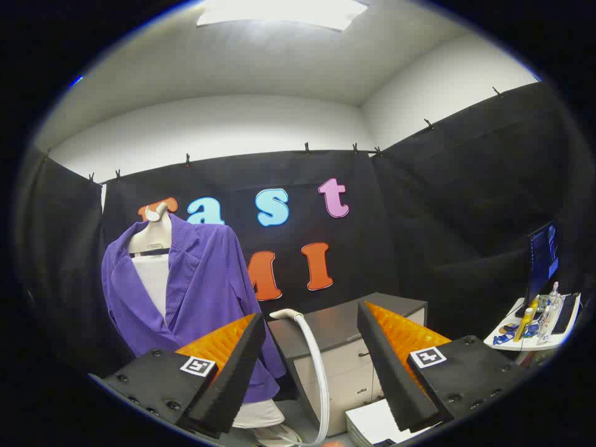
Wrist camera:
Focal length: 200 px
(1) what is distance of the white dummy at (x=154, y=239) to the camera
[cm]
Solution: 44.9 cm
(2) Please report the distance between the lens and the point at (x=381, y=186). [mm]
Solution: 1515 mm
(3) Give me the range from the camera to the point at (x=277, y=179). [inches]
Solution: 51.4 in
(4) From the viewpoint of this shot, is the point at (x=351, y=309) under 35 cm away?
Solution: no
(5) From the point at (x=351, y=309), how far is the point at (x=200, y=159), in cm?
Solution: 145.5 cm
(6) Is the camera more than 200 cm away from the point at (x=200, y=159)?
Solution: no
